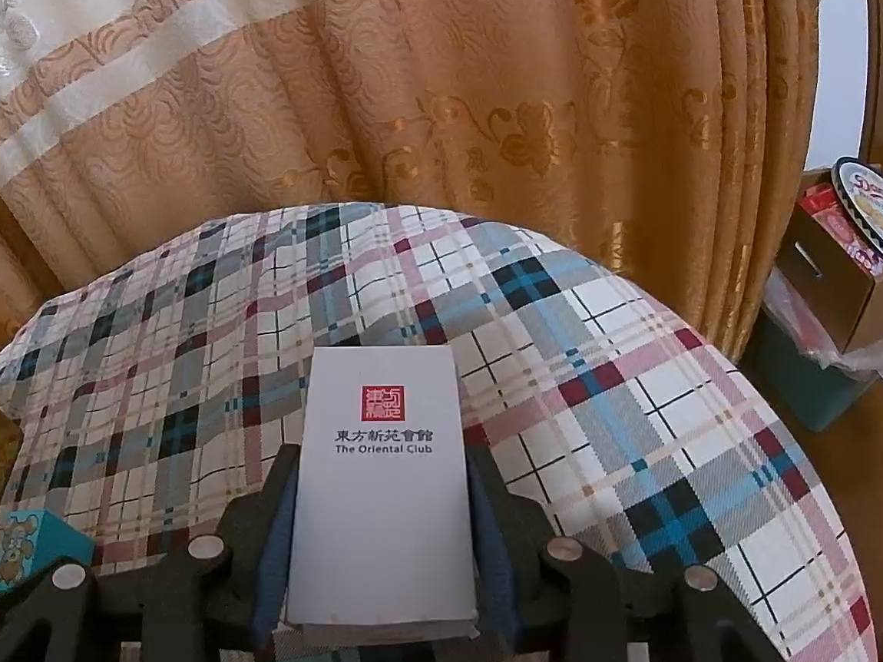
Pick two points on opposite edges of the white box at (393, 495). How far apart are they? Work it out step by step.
Real span ≈ 3.9 cm
Endpoints: (297, 497), (467, 494)
Apparent span = √((467 − 297)² + (497 − 494)²) = 170 px
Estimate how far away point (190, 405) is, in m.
0.20
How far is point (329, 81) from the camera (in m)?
0.34
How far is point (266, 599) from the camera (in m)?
0.07
